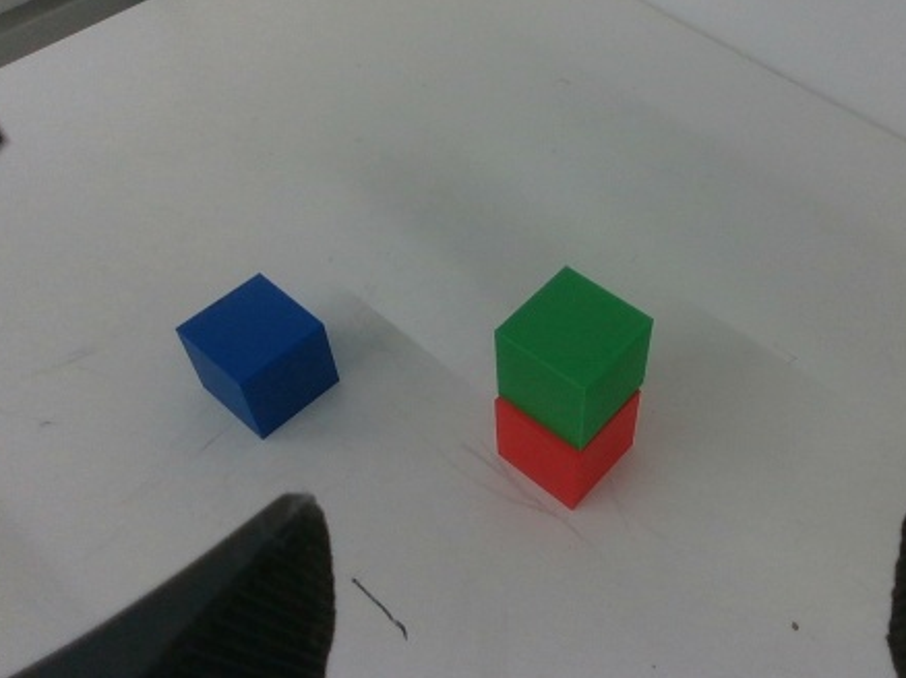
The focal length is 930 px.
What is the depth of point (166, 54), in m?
0.679
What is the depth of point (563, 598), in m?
0.443
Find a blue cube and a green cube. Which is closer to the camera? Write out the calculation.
Blue cube: at (253, 340), depth ≈ 45.6 cm
Green cube: at (576, 337), depth ≈ 40.0 cm
Compare the depths: 40.0 < 45.6
Answer: green cube
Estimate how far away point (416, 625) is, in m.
0.433
